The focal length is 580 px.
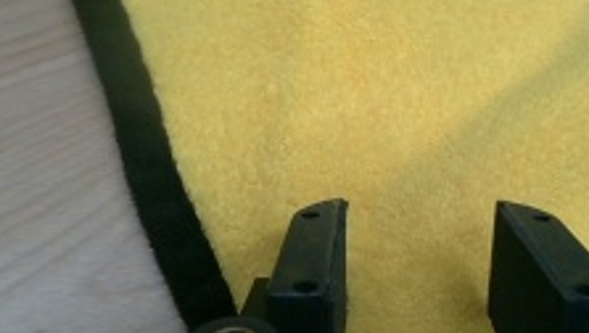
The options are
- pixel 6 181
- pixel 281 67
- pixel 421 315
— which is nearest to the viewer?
pixel 421 315

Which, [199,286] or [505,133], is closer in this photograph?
[199,286]

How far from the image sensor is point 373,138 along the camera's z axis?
0.140m

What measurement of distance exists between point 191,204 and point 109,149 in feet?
0.070

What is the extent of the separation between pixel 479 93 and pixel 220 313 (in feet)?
0.299

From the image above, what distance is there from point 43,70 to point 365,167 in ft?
0.248

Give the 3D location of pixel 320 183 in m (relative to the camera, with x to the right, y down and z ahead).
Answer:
(0.006, 0.004, 0.133)

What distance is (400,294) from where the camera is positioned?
11.1cm

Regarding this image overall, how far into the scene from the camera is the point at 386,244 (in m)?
0.127

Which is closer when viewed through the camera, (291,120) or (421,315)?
(421,315)

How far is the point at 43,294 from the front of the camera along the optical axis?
4.49 inches

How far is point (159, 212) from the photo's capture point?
0.124 m

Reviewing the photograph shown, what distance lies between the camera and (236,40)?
0.149 meters

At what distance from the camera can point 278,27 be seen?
15.2 centimetres

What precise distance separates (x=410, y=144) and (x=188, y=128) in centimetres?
5.3

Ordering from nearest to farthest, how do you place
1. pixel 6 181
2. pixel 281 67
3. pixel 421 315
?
pixel 421 315, pixel 6 181, pixel 281 67

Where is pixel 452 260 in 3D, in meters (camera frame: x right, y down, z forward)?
(0.033, 0.020, 0.116)

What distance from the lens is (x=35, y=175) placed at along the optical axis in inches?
4.90

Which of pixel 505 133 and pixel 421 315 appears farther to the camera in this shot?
pixel 505 133

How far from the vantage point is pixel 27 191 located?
4.83 inches

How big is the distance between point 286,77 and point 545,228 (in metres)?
0.077

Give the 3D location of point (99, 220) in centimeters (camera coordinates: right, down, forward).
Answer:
(-3.9, 1.1, 12.2)

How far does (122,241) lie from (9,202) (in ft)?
0.076
